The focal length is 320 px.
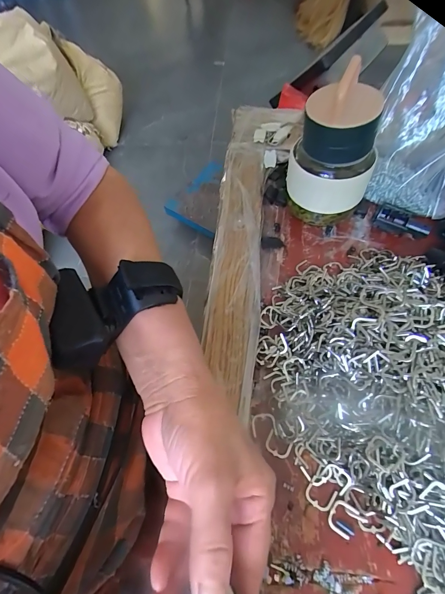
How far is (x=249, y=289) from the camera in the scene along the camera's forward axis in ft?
0.959

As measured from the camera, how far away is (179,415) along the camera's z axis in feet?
0.547

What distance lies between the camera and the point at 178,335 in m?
0.197

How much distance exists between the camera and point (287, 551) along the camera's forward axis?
20.6 cm

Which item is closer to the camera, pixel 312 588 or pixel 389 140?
pixel 312 588

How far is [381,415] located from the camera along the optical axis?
0.211 meters

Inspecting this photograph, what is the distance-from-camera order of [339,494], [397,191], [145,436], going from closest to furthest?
[145,436] → [339,494] → [397,191]

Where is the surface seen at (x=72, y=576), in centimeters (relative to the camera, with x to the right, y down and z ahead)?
(-11.4, 21.3, 24.2)

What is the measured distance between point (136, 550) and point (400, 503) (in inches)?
9.51

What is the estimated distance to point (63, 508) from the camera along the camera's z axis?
0.731ft

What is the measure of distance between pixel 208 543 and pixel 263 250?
0.801 ft

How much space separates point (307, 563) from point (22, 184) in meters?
0.298

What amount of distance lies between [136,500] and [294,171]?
13.57 inches

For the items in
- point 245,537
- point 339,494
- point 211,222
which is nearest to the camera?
point 245,537

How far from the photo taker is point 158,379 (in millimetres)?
187

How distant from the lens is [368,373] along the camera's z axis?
0.724 feet

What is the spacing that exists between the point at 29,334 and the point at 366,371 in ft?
0.675

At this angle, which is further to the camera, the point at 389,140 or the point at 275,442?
the point at 389,140

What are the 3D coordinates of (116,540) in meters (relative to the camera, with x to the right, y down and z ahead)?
(-0.091, 0.209, 0.273)

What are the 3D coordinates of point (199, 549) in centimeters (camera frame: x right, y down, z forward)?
(-1.0, 11.1, 14.0)

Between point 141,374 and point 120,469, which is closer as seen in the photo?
point 141,374

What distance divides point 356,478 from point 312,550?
0.053m

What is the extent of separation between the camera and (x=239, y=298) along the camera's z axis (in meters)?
0.286
